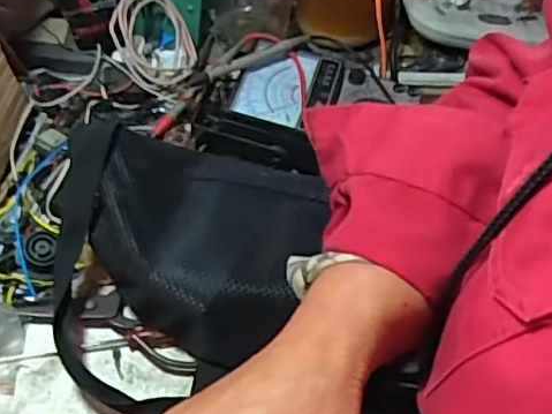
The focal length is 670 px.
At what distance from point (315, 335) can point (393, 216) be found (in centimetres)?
7.0

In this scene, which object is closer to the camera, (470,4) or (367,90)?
(367,90)

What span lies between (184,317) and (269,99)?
0.758ft

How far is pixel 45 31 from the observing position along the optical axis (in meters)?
0.636

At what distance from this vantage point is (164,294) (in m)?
0.433

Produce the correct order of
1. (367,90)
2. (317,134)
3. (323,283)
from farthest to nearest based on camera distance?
(367,90) → (317,134) → (323,283)

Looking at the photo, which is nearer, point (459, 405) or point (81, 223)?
point (459, 405)

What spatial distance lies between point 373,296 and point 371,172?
6.8 centimetres

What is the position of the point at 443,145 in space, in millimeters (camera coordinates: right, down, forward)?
(78, -28, 329)

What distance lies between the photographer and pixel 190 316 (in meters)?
0.434

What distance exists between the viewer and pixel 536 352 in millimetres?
239

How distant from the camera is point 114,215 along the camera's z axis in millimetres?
443

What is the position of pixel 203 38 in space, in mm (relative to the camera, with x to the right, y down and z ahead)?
(-76, -173, 690)

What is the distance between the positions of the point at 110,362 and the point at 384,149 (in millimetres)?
255

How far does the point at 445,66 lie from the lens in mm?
685

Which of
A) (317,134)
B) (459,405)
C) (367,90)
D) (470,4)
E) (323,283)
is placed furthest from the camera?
(470,4)

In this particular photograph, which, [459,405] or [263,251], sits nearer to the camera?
[459,405]

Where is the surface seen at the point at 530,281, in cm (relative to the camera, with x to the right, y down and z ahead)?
(8.8, 2.7, 24.5)

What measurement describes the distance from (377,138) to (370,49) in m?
0.362

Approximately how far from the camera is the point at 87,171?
0.440 m

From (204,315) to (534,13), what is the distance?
0.469m

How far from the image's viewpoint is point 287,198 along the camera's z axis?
0.483 meters

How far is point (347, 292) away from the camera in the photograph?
302 millimetres
